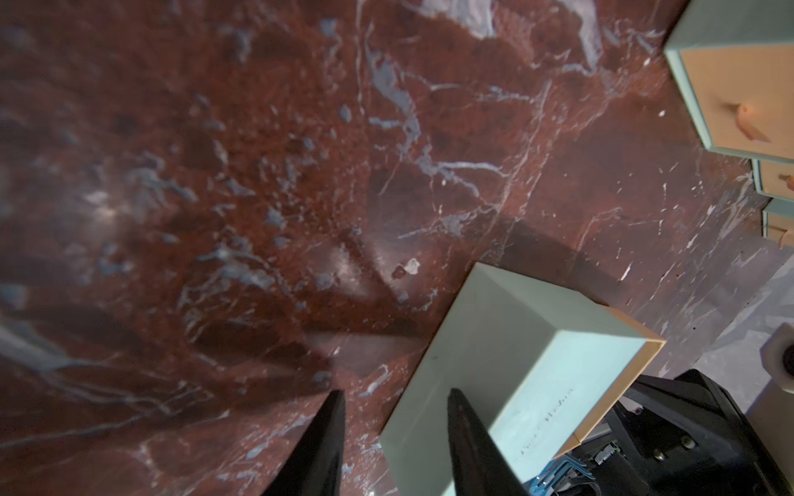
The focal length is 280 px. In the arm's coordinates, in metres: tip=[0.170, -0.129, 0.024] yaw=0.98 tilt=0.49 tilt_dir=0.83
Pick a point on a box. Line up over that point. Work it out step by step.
Box: pixel (541, 355)
Going straight down, the gripper lands at: (376, 366)
Gap right in the picture ≈ 0.040 m
Gap up in the picture ≈ 0.021 m
Picture right, in the arm's axes = (cos(yaw), sin(yaw)) = (cos(0.98), sin(0.98)) = (0.557, 0.830)
Picture up, in the arm's axes = (-sin(yaw), cos(yaw)) = (-0.830, 0.557)
Move = gap right × picture right + gap up × picture up = 0.040 × (0.557, 0.830) + 0.021 × (-0.830, 0.557) = (0.005, 0.045) m
Goal = tip + move = (0.170, -0.129) + (0.005, 0.045) = (0.175, -0.084) m
Length of the move = √(0.005² + 0.045²) = 0.045 m
Lined up before the move (within 0.02 m)? 0.045 ≥ 0.02, so no
